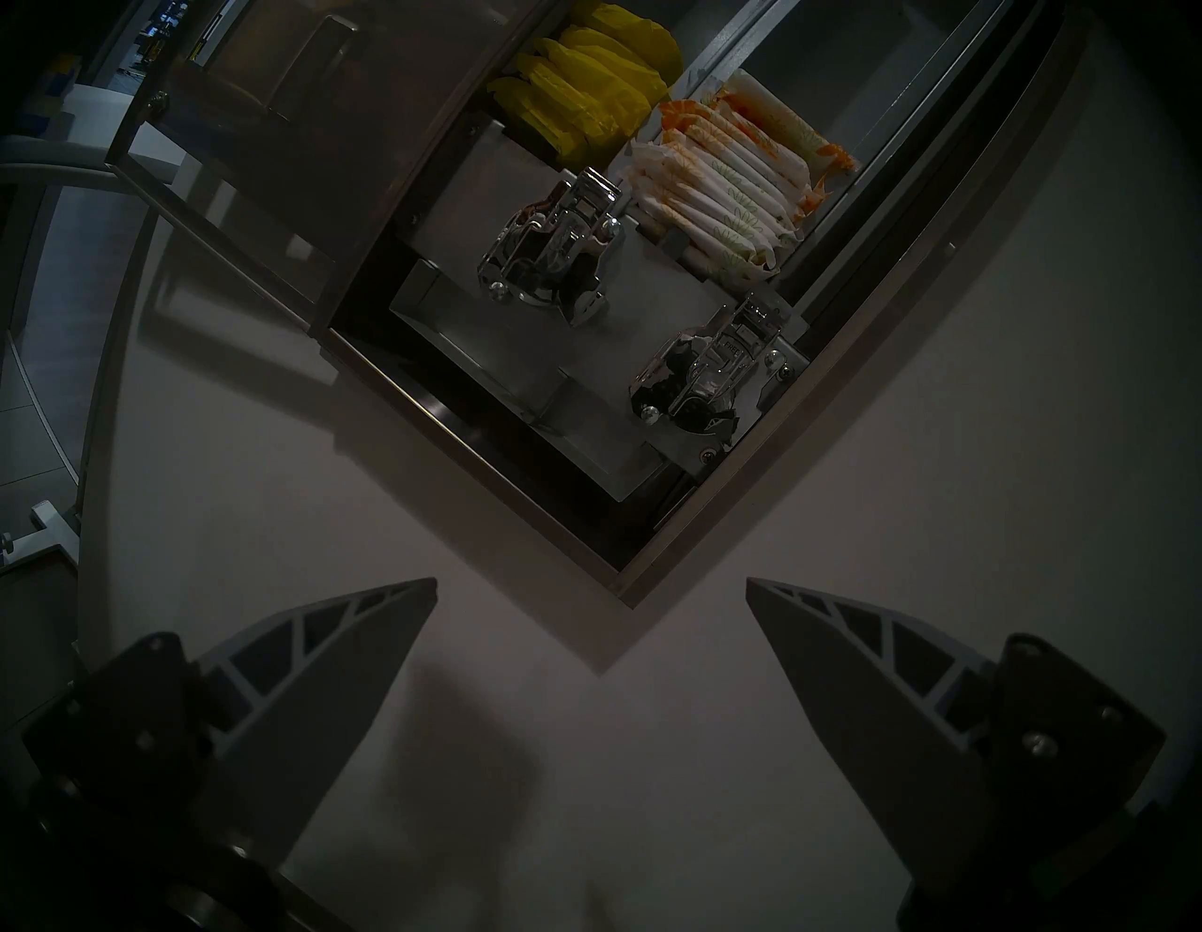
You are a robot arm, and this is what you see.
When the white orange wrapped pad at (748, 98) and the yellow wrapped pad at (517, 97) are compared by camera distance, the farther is the yellow wrapped pad.
